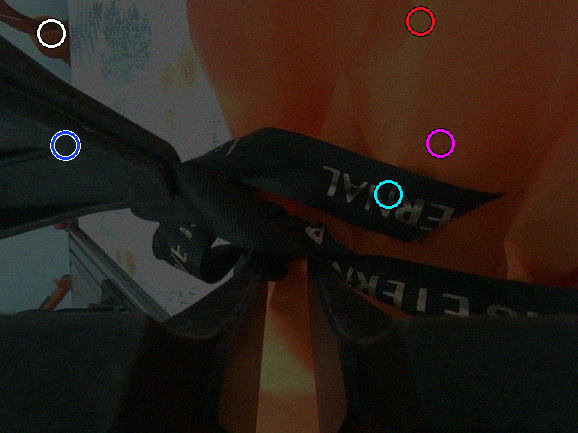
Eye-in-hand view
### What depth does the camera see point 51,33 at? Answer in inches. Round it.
Around 23 inches

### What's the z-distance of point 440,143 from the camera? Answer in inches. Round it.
Around 4 inches

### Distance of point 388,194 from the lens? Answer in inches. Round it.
Around 5 inches

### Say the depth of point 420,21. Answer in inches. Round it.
Around 4 inches

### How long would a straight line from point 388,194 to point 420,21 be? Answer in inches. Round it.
Around 2 inches

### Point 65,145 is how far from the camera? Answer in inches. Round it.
Around 4 inches

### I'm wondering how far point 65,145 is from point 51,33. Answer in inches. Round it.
Around 25 inches

